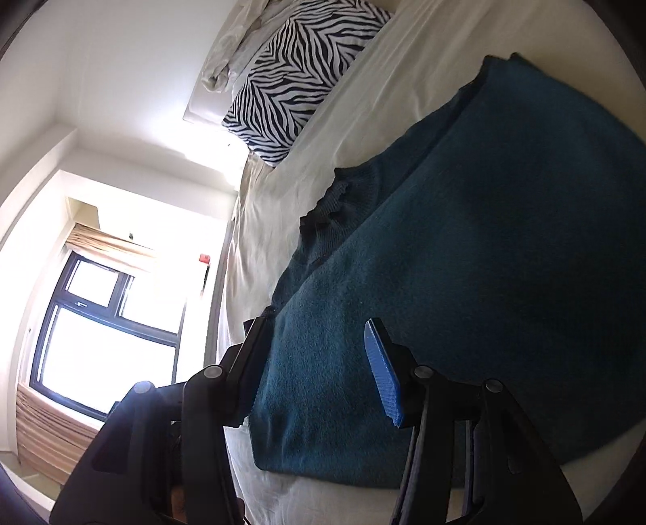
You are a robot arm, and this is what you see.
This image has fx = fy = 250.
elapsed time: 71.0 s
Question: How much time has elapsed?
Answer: The elapsed time is 71.0 s.

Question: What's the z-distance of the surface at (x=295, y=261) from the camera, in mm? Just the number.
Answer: 368

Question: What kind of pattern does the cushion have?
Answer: It has black and white zebra-like stripes.

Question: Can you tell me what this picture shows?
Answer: A black two-fingered gripper is held over a dark teal garment spread on a cream-coloured sheet, with a patterned cushion and a bright window in the background.

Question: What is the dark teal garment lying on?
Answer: It is lying on a cream-coloured sheet.

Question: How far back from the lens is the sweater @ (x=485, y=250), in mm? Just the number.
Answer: 123

